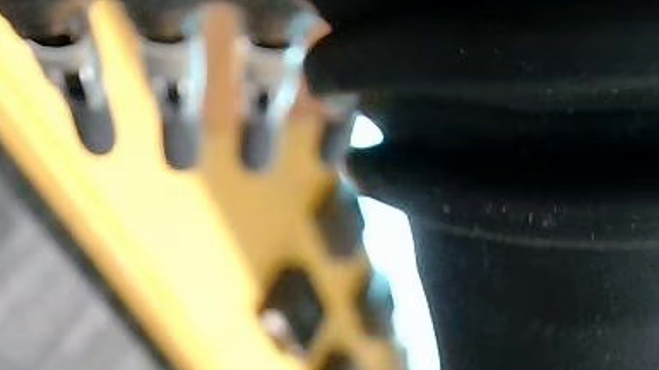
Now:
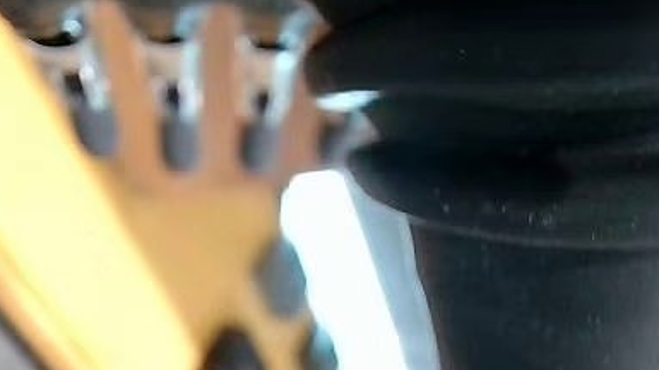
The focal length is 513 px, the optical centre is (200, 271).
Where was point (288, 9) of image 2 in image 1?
on the gripper
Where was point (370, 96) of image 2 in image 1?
on the gripper
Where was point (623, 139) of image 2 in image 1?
on the gripper
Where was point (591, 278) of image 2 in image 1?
on the gripper
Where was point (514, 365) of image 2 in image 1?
on the gripper
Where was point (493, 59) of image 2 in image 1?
on the gripper
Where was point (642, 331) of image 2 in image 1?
on the gripper
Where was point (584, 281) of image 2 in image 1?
on the gripper
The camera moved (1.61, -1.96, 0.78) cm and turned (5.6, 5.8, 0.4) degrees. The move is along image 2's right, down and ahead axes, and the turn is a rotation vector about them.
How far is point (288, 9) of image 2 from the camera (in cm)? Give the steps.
Match in image 1: it moves with the camera, so can't triangulate
Depth ≈ 8.6 cm
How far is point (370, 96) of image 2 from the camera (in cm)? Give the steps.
Match in image 1: it moves with the camera, so can't triangulate
Depth ≈ 7.0 cm
